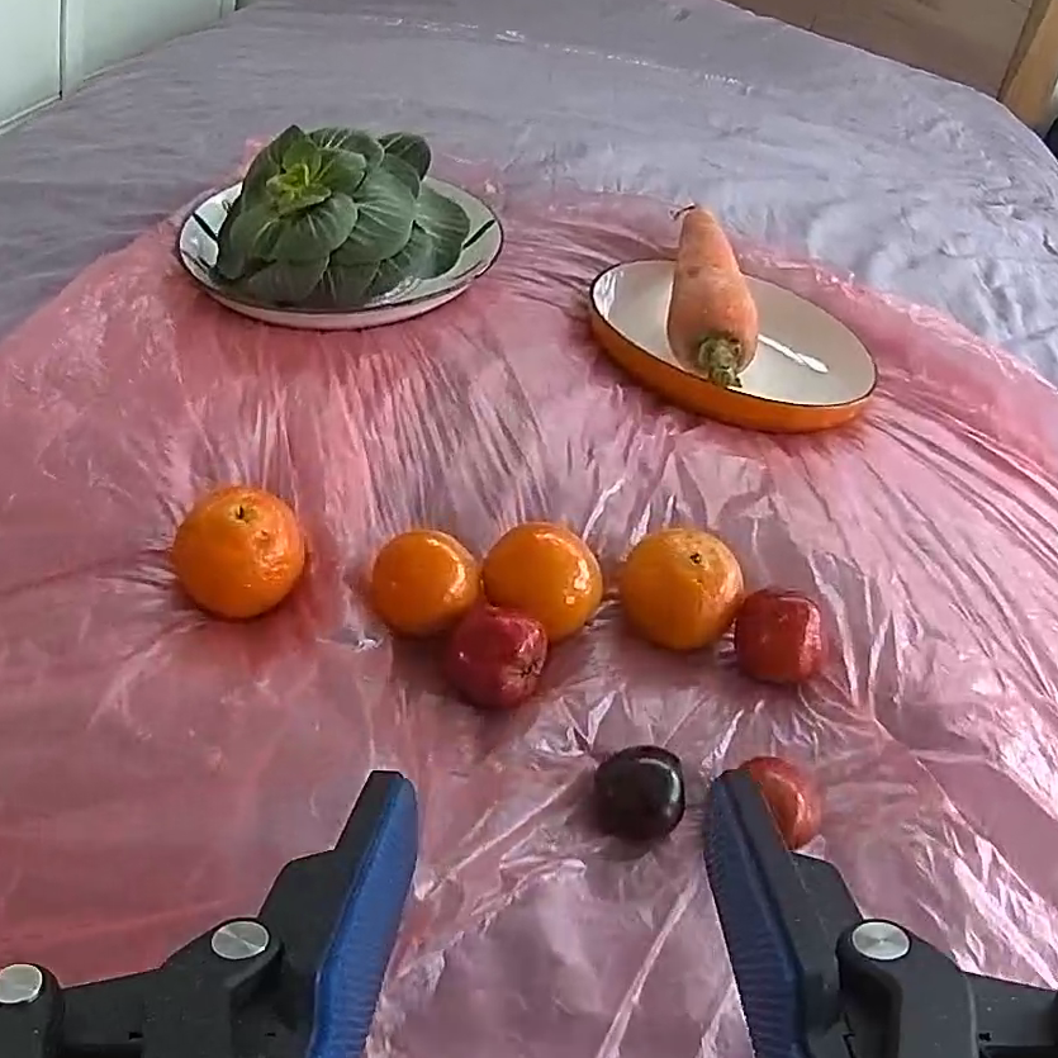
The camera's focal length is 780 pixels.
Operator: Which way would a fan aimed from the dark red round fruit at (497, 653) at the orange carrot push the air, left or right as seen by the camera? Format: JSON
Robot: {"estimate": "right"}
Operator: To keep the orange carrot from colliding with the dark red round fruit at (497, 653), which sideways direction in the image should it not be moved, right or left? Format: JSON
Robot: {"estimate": "left"}
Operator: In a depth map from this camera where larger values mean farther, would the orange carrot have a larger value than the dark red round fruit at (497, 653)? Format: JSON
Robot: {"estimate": "yes"}
